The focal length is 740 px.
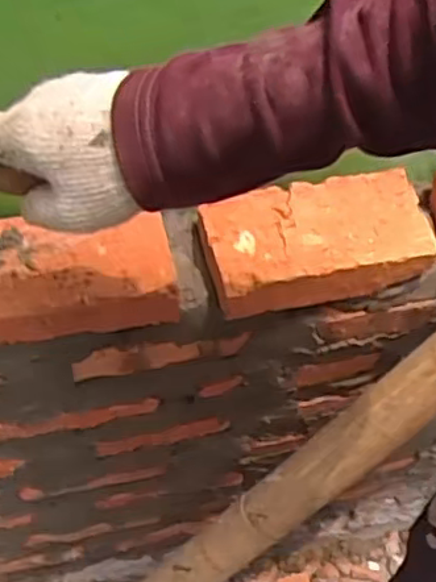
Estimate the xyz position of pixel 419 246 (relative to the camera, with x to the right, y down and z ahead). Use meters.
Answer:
(0.169, -0.035, 0.635)

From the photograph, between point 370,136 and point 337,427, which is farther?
point 337,427

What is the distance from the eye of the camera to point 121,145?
0.400 metres

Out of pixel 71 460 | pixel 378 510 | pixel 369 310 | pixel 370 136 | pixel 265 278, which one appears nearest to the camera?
pixel 370 136

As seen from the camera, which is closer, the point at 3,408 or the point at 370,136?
the point at 370,136

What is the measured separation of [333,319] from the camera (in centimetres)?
67.9

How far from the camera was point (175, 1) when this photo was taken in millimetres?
523

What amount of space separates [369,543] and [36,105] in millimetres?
954

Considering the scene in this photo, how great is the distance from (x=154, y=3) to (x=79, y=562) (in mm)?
782

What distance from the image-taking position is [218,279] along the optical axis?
62.7 centimetres

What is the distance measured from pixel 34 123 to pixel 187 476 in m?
0.558

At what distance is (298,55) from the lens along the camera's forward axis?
37.7 centimetres

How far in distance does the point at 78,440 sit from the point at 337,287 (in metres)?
0.311

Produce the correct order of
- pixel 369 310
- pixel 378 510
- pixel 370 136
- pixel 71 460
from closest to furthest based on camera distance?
1. pixel 370 136
2. pixel 369 310
3. pixel 71 460
4. pixel 378 510

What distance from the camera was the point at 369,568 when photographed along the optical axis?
114.6 centimetres

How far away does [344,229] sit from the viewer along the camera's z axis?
0.641 meters

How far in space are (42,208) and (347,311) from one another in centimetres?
32.6

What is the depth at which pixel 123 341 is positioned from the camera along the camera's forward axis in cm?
64.1

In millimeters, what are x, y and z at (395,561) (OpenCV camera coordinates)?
(288, 437, 1156)

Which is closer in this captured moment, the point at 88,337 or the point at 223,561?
the point at 88,337

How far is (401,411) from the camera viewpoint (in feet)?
2.023

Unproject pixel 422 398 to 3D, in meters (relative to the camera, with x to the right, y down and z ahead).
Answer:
(0.168, 0.089, 0.607)

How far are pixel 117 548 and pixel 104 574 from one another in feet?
0.230
